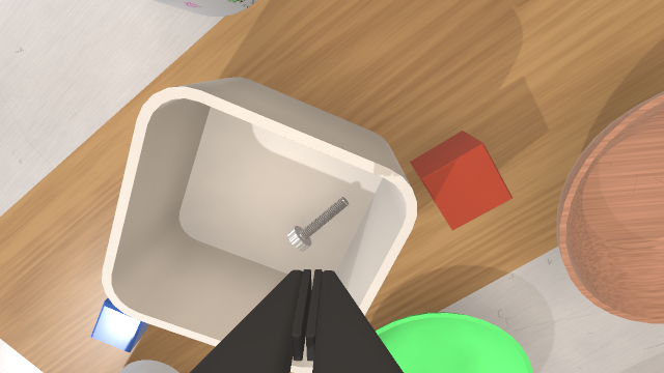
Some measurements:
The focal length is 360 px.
1. Gripper needs to go left or right to reach the bolt?
1) right
2) left
2
2. fingertips to the block at pixel (x=462, y=178) under 3 in?
1) Yes
2) No
2
3. Robot, how far forward along the tool axis is the bin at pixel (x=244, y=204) from your fingertips? Roughly is fine.
4 in.
4. Does reaching the block at pixel (x=117, y=327) mean moving the hand left or right?
1) left
2) right
1
5. What is the Euclidean distance from the gripper fingertips to point (x=341, y=114)?
1) 9 in
2) 1 in
3) 4 in
4) 2 in
3
6. Find: distance between gripper tips and point (x=540, y=258).
1) 2 in
2) 7 in
3) 4 in
4) 12 in
2
